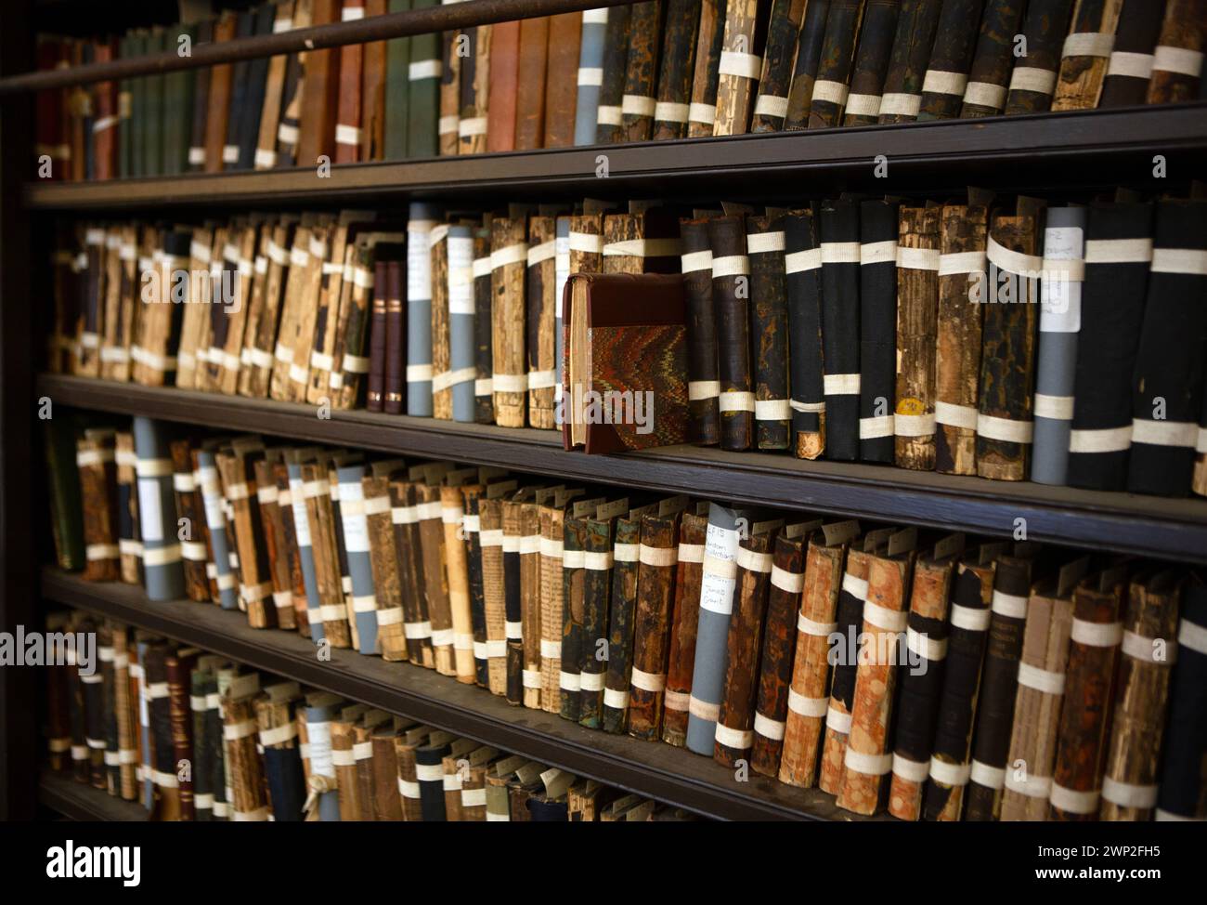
Q1. Does the old book @ column 877, row 675 measure wider than 0.1 m across?
1: No
2: Yes
A1. 1

Q2. Does the worn leather spine @ column 958, row 337 have a width larger than 0.07 m?
1: Yes
2: No
A2. 2

Q3. Compared to 0.018 m, is the blue-grey book spine @ column 1057, row 343 wider?
1: No
2: Yes
A3. 2

Q4. Please, the length of the worn leather spine @ column 958, row 337?
1: 0.67 m
2: 0.31 m
A4. 2

Q5. Give me the width of the dark brown book spine @ column 733, row 330, please.
1: 0.04 m
2: 0.07 m
A5. 1

Q6. Which of these two is further from the camera: the wooden shelf @ column 459, row 708, the blue-grey book spine @ column 1057, row 343?
1: the wooden shelf
2: the blue-grey book spine
A6. 1

Q7. Give the true size of the blue-grey book spine @ column 1057, row 343 along its longest axis.
1: 0.16 m
2: 0.62 m
3: 0.31 m
A7. 3

